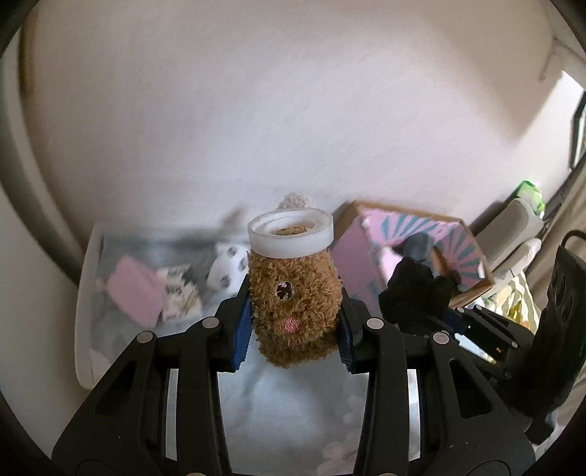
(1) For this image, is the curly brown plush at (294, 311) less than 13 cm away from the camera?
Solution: yes
